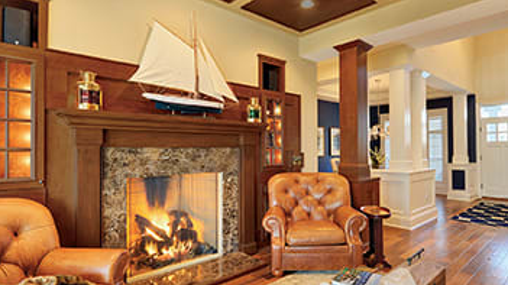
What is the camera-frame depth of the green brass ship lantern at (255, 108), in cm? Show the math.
Edges: (254, 96), (254, 122)
Real size across the line of sight ≈ 32.0 cm
Size in pixels = 122 - 96 = 26 px
Focal length ≈ 290 px
Depth = focal length * real size / size in pixels = 290 * 32.0 / 26 = 356.9 cm
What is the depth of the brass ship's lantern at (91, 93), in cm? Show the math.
Edges: (89, 71), (89, 110)
Real size across the line of sight ≈ 32.0 cm
Size in pixels = 110 - 71 = 39 px
Depth = focal length * real size / size in pixels = 290 * 32.0 / 39 = 237.9 cm
